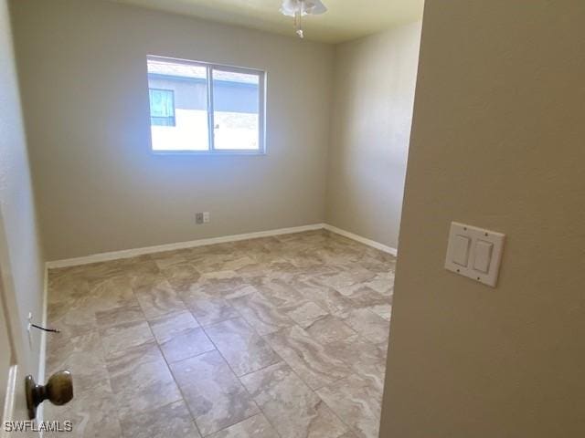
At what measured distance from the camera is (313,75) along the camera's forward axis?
173 inches

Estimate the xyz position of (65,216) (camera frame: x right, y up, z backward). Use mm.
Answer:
(-2209, 22, -3260)

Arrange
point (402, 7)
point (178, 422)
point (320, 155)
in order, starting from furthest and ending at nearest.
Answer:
point (320, 155) → point (402, 7) → point (178, 422)

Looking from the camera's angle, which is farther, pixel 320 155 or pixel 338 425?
pixel 320 155

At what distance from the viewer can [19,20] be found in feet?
9.19

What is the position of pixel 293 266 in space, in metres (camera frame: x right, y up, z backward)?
(0.01, -0.50, -3.50)

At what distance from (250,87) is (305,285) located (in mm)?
2508

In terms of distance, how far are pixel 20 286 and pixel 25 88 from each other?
2.28m

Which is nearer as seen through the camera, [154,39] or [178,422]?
[178,422]

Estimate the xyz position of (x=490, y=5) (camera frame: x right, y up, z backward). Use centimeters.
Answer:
(36, 39, -61)

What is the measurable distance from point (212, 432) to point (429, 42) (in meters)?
1.71

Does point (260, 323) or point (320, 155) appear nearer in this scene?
point (260, 323)

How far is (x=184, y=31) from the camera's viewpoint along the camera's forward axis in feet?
11.3

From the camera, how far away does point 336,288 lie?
3021mm

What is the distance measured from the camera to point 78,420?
157cm

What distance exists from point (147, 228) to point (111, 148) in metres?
0.91

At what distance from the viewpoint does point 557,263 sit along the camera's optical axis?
0.57 meters

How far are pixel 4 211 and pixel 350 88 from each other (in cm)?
392

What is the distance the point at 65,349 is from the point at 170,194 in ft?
6.57

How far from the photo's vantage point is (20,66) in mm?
2826

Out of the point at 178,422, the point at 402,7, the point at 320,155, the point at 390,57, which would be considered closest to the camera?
the point at 178,422

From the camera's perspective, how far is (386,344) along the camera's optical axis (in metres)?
2.21

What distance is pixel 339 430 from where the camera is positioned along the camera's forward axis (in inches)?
61.4
